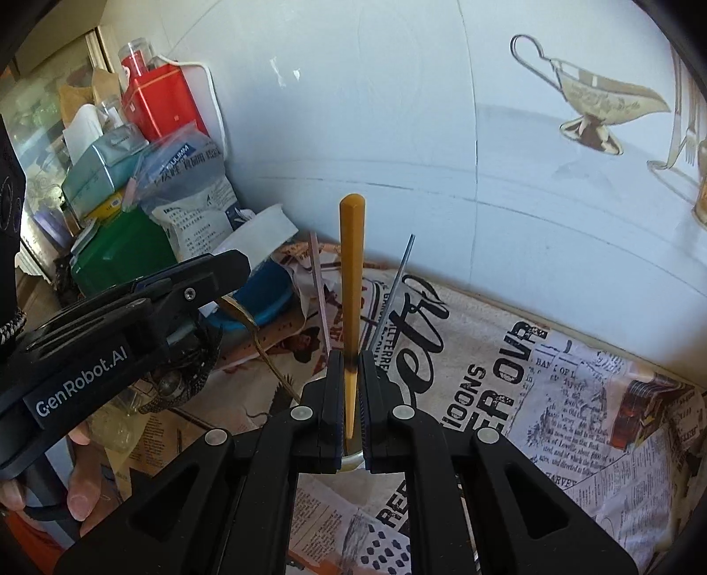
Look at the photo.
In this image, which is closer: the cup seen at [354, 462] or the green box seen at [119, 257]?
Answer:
cup
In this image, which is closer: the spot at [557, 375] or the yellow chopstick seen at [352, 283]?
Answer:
yellow chopstick seen at [352, 283]
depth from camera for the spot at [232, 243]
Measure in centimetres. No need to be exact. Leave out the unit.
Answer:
28
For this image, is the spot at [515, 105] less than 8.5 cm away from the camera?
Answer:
no
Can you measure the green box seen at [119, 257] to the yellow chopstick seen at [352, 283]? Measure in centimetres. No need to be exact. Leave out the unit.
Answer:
42
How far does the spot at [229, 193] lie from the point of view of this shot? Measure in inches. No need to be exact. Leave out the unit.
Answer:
15
